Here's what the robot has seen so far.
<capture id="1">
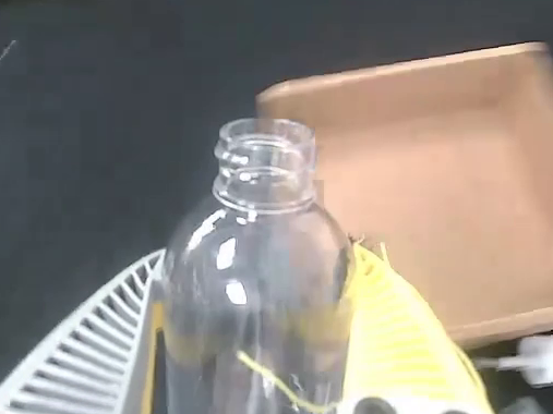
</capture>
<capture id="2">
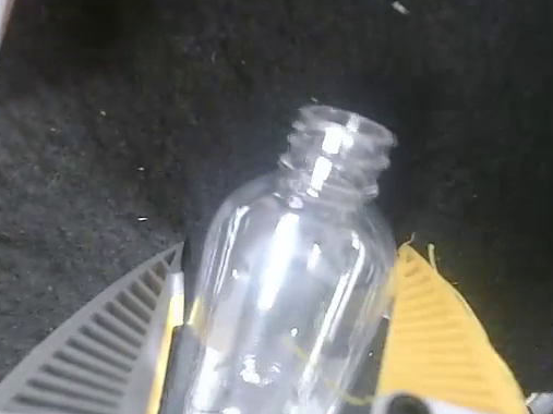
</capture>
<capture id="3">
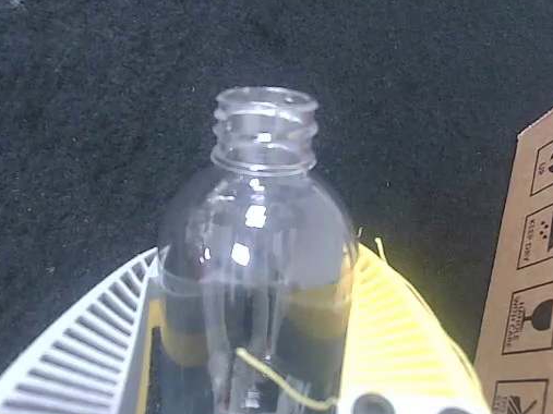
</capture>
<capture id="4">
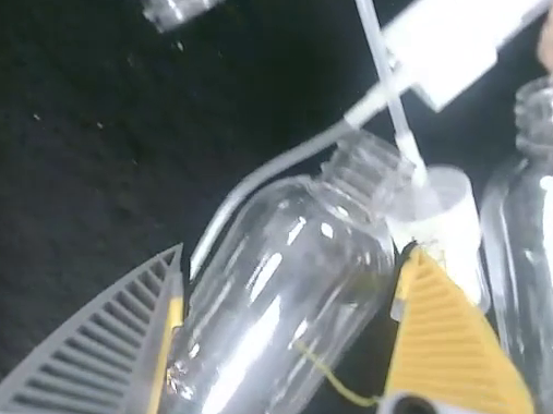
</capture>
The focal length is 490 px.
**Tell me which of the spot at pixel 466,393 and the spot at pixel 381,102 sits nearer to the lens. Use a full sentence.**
In the comparison between the spot at pixel 466,393 and the spot at pixel 381,102, the closer to the camera is the spot at pixel 466,393.

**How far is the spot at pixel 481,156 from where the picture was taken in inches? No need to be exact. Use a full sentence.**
Seen from the camera, the spot at pixel 481,156 lies at a depth of 6 inches.

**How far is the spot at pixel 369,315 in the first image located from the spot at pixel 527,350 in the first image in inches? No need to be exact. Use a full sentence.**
The distance of the spot at pixel 369,315 in the first image from the spot at pixel 527,350 in the first image is about 8 inches.

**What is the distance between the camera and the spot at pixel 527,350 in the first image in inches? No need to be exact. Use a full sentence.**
The spot at pixel 527,350 in the first image sits 11 inches from the camera.

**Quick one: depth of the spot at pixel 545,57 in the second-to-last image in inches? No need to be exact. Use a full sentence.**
The spot at pixel 545,57 in the second-to-last image has a depth from the camera of 10 inches.

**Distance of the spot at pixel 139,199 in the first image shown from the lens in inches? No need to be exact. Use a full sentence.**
The distance from the camera to the spot at pixel 139,199 in the first image shown is 13 inches.

